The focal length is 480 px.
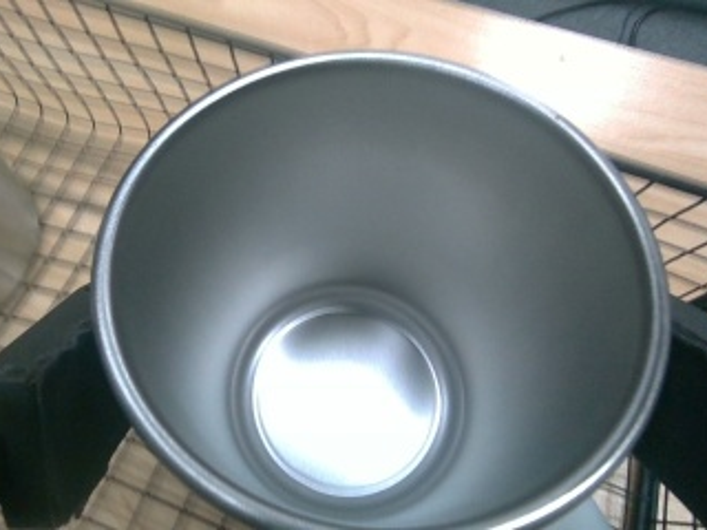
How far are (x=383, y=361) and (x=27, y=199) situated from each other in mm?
153

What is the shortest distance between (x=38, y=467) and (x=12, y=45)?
9.97 inches

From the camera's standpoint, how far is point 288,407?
0.377 ft

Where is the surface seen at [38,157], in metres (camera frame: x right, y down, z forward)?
(-0.138, -0.047, 0.200)

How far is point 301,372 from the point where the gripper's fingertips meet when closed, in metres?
0.026

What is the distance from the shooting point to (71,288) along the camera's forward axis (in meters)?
0.176

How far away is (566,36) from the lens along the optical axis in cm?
25.0

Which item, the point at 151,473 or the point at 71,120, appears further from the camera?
the point at 71,120

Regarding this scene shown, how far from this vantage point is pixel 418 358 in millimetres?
124

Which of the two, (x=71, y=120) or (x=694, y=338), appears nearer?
(x=694, y=338)

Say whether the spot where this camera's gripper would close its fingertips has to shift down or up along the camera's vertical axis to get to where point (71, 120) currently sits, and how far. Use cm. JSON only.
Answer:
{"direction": "up", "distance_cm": 7.3}

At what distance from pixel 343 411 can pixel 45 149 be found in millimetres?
181

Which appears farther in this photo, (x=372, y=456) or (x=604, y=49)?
(x=604, y=49)

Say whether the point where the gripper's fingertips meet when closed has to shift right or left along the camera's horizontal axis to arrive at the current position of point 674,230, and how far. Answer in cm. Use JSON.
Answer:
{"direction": "right", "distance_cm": 13.0}

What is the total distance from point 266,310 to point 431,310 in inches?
1.59

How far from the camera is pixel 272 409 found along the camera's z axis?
114mm

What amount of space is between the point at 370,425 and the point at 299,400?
0.059 ft

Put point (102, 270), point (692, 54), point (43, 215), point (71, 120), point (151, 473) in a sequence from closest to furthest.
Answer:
point (102, 270)
point (151, 473)
point (43, 215)
point (71, 120)
point (692, 54)

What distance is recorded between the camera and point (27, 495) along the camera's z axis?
60mm

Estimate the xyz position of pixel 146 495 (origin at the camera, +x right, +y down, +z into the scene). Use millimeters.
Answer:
(-67, 74, 150)

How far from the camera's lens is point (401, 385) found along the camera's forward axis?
0.393 feet

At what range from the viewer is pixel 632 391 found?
0.066 m

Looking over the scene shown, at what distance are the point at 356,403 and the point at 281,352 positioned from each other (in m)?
0.023

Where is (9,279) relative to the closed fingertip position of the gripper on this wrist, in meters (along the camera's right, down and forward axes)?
(-0.127, -0.001, 0.054)

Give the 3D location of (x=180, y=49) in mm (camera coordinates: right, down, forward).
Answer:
(-87, -107, 233)

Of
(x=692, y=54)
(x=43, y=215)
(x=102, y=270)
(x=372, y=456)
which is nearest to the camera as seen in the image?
(x=102, y=270)

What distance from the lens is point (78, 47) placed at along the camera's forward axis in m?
0.230
